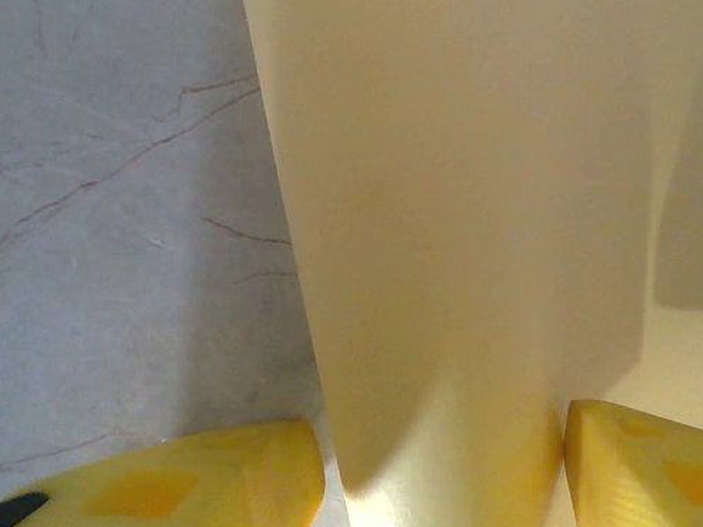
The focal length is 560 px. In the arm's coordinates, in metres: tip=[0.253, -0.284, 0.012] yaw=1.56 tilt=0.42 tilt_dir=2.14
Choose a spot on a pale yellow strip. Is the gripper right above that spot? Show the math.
Pale yellow strip: pixel (503, 56)
Spot straight below the gripper: (428, 431)
Gap right in the image ≈ 0.011 m
Gap up in the image ≈ 0.060 m
Image right, in the arm's axes = (cos(yaw), sin(yaw)) = (cos(1.56), sin(1.56)) = (0.011, 1.000)
Image up, in the arm's axes = (-sin(yaw), cos(yaw)) = (-1.000, 0.011)
Move = gap right × image right + gap up × image up = 0.011 × (0.011, 1.000) + 0.060 × (-1.000, 0.011) = (-0.060, 0.012) m
Goal = tip + move = (0.253, -0.284) + (-0.060, 0.012) = (0.193, -0.272) m
Length of the move = √((-0.060)² + 0.012²) = 0.061 m
Lined up (within 0.02 m)? 0.061 ≥ 0.02, so no
